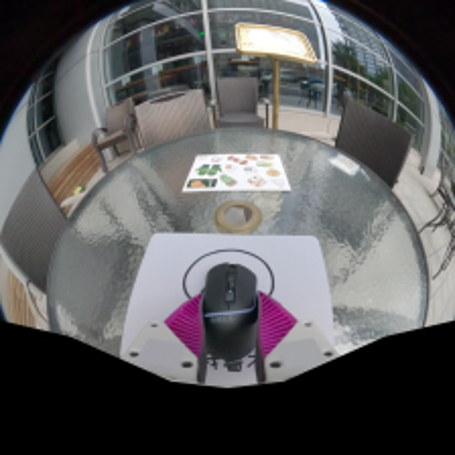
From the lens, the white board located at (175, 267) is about 23.8 cm away.
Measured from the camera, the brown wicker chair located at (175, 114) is 99.8 cm away.
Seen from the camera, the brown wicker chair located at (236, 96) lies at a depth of 181.4 cm.
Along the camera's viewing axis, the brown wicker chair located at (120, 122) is 198.2 cm out.
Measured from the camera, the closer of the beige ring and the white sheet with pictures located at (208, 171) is the beige ring.
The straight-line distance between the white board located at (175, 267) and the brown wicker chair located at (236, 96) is 234.0 cm.
